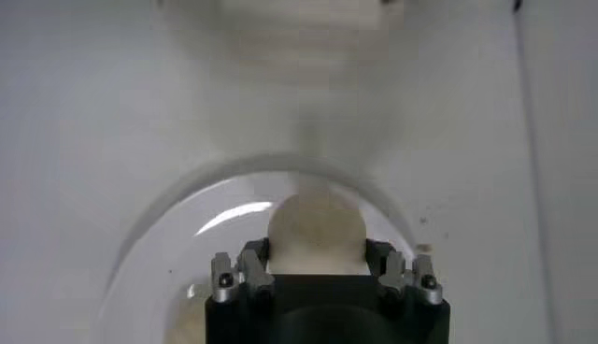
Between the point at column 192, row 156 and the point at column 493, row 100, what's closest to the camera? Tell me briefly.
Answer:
Going with the point at column 192, row 156.
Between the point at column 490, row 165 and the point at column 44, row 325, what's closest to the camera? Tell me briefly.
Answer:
Going with the point at column 44, row 325.
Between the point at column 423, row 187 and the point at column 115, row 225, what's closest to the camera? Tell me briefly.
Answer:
Going with the point at column 115, row 225.
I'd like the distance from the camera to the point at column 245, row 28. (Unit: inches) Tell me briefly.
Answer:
About 14.8 inches.
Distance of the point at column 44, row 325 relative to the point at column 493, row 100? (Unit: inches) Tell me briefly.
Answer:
About 23.4 inches, straight-line.
